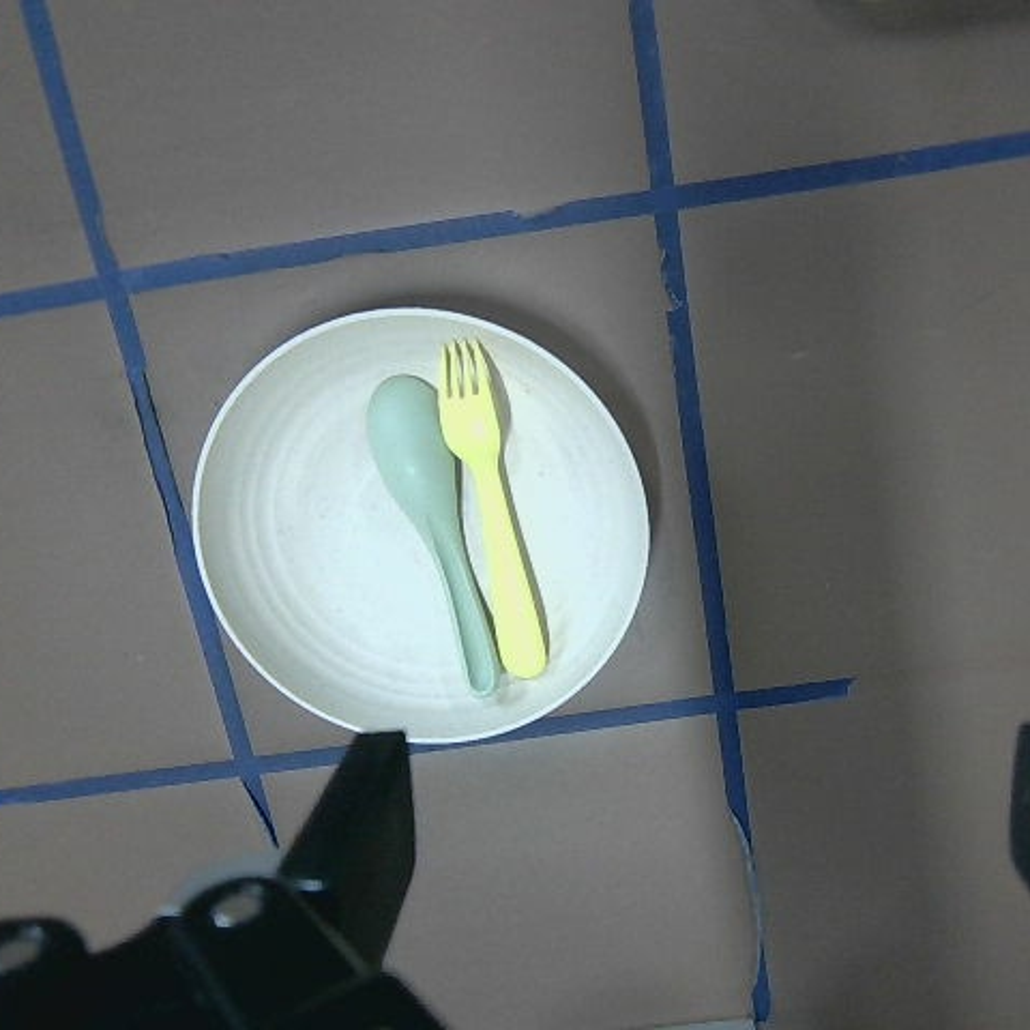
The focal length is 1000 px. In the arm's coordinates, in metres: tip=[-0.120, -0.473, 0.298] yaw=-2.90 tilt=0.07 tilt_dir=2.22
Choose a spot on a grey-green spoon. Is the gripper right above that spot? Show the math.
Grey-green spoon: at (413, 455)
Where the gripper would land: (660, 421)
Offset right in the picture ≈ -0.107 m
Offset up in the picture ≈ -0.009 m
Picture right, in the arm's axes = (cos(yaw), sin(yaw)) = (cos(-2.90), sin(-2.90)) = (-0.971, -0.239)
Picture up, in the arm's axes = (-sin(yaw), cos(yaw)) = (0.239, -0.971)
Move = offset right × picture right + offset up × picture up = -0.107 × (-0.971, -0.239) + (-0.009) × (0.239, -0.971) = (0.102, 0.034) m
Target = tip + move = (-0.120, -0.473) + (0.102, 0.034) = (-0.018, -0.439) m
Distance to move = √(0.102² + 0.034²) = 0.108 m
Lined up (within 0.02 m)? 0.108 ≥ 0.02, so no
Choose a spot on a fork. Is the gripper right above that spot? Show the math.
Fork: at (471, 419)
Where the gripper would land: (660, 421)
Offset right in the picture ≈ -0.081 m
Offset up in the picture ≈ 0.007 m
Picture right, in the arm's axes = (cos(yaw), sin(yaw)) = (cos(-2.90), sin(-2.90)) = (-0.971, -0.239)
Picture up, in the arm's axes = (-sin(yaw), cos(yaw)) = (0.239, -0.971)
Move = offset right × picture right + offset up × picture up = -0.081 × (-0.971, -0.239) + 0.007 × (0.239, -0.971) = (0.080, 0.013) m
Target = tip + move = (-0.120, -0.473) + (0.080, 0.013) = (-0.040, -0.460) m
Distance to move = √(0.080² + 0.013²) = 0.081 m
Lined up (within 0.02 m)? 0.081 ≥ 0.02, so no
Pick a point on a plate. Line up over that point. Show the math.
Plate: at (322, 580)
Where the gripper would land: (660, 421)
Offset right in the picture ≈ -0.159 m
Offset up in the picture ≈ -0.071 m
Picture right, in the arm's axes = (cos(yaw), sin(yaw)) = (cos(-2.90), sin(-2.90)) = (-0.971, -0.239)
Picture up, in the arm's axes = (-sin(yaw), cos(yaw)) = (0.239, -0.971)
Move = offset right × picture right + offset up × picture up = -0.159 × (-0.971, -0.239) + (-0.071) × (0.239, -0.971) = (0.137, 0.107) m
Target = tip + move = (-0.120, -0.473) + (0.137, 0.107) = (0.017, -0.366) m
Distance to move = √(0.137² + 0.107²) = 0.174 m
Lined up already (within 0.02 m)? 0.174 ≥ 0.02, so no
